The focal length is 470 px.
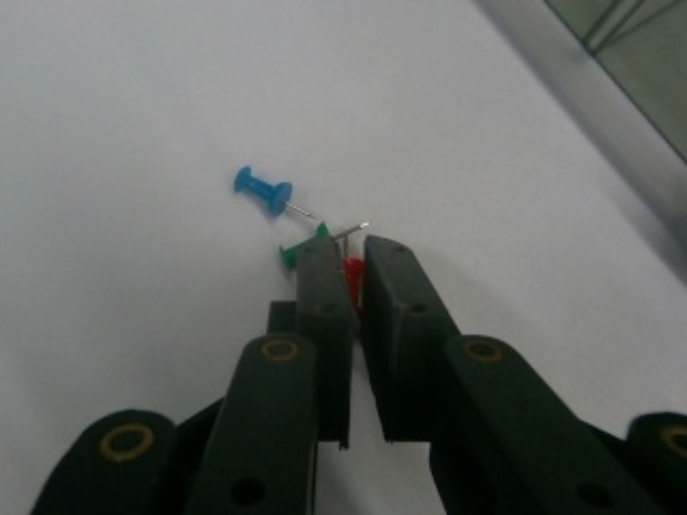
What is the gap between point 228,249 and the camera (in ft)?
0.38

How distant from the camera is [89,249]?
0.374ft

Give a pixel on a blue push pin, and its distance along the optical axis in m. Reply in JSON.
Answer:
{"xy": [262, 194], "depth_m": 0.115}

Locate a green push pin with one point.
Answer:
[293, 254]

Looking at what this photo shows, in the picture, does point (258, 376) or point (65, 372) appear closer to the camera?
point (258, 376)

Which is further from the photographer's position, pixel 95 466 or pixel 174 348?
pixel 174 348

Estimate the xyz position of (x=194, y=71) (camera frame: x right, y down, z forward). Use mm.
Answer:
(-41, -51, 124)

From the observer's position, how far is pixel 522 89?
0.411 feet

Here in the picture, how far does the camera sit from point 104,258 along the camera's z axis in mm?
114

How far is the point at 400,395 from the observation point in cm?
7.6

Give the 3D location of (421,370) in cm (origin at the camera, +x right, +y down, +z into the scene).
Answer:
(1.2, 1.8, 7.5)

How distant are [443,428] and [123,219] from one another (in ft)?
0.30

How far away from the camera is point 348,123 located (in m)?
0.12

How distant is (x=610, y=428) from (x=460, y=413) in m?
0.07

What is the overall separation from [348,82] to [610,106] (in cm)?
6.7

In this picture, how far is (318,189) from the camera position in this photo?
118 mm

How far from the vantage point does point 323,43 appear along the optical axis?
12.6 centimetres

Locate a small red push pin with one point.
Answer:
(351, 269)

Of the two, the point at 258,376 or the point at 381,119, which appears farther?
the point at 381,119

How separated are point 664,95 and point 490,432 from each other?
100mm
